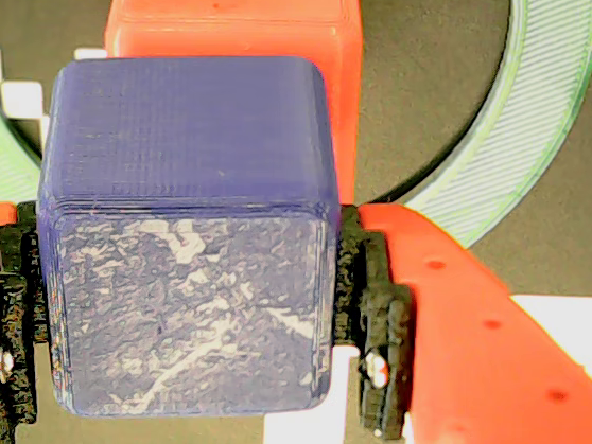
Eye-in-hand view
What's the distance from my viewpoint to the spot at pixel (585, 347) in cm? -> 10.1
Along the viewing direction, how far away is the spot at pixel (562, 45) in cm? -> 8.1
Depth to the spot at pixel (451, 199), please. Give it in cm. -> 9.1
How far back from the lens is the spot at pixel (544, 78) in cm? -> 8.3
